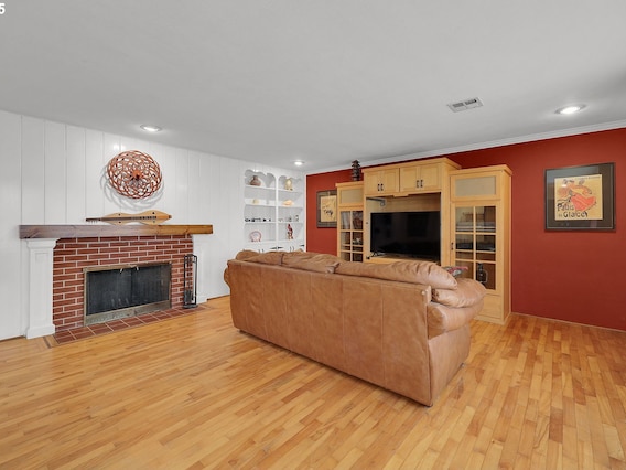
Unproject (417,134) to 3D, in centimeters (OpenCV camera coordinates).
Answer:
(129, -125, 389)

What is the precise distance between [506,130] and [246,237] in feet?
13.8

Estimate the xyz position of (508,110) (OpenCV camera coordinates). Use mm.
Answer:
(1932, -1227, 3118)

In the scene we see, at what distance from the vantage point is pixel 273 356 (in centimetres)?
282

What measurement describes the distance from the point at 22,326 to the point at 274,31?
3.84 m

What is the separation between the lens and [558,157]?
3824 mm

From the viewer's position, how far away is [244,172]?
214 inches

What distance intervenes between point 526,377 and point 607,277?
2.12 meters

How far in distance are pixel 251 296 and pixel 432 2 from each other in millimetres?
2684

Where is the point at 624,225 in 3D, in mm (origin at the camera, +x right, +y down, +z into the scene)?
(3416, -102, 3485)

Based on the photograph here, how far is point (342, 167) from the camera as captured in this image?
595 centimetres

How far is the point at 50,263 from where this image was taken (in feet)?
11.0

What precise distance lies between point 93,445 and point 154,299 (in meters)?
2.84

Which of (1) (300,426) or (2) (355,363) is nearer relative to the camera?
(1) (300,426)

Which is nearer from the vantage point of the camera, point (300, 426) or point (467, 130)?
point (300, 426)

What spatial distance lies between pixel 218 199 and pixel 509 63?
4109mm

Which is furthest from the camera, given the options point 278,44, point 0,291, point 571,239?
point 571,239

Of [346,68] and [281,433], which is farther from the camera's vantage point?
[346,68]

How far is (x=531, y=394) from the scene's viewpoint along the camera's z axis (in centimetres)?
222

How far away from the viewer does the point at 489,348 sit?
307cm

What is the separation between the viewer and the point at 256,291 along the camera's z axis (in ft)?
10.2

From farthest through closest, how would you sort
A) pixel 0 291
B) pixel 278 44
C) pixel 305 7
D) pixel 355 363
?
pixel 0 291, pixel 355 363, pixel 278 44, pixel 305 7

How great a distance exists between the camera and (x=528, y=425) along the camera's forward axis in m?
1.88
